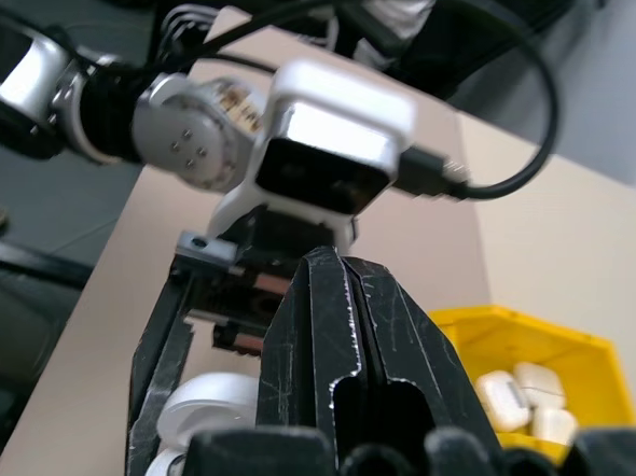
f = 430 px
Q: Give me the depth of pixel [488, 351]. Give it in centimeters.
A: ~37.7 centimeters
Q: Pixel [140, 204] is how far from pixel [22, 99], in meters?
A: ~0.139 meters
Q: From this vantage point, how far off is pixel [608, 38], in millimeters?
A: ~967 millimeters
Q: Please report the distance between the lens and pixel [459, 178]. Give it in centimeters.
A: ~16.9 centimeters
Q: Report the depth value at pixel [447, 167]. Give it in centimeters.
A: ~16.3 centimeters
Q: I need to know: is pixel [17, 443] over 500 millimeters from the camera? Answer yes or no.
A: no
